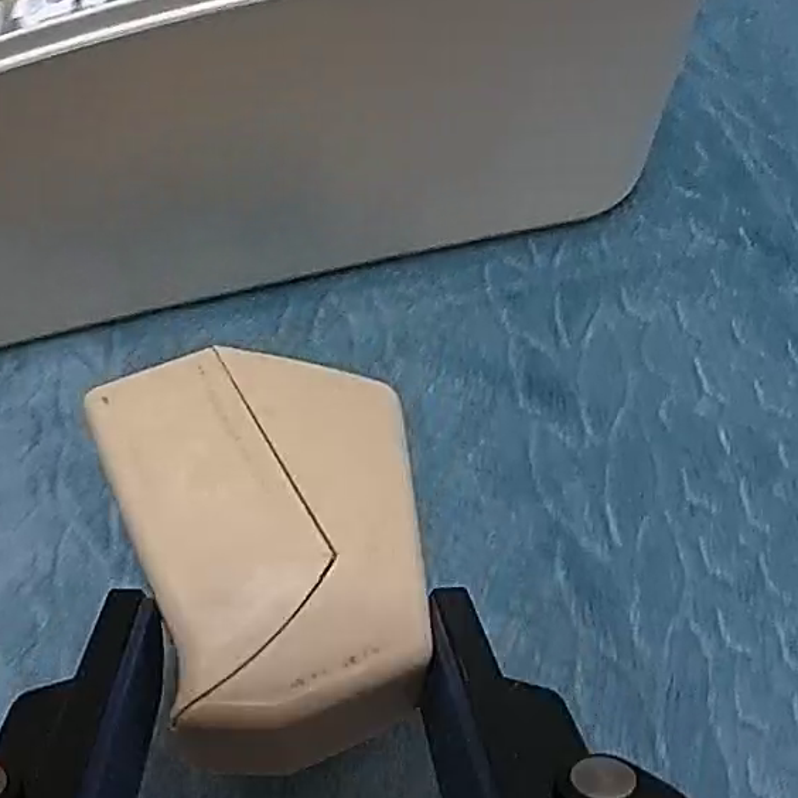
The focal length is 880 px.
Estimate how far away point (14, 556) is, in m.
0.169
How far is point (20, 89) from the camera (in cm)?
12.4
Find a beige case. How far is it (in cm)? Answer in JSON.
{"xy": [278, 551], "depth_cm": 11.0}
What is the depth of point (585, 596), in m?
0.147
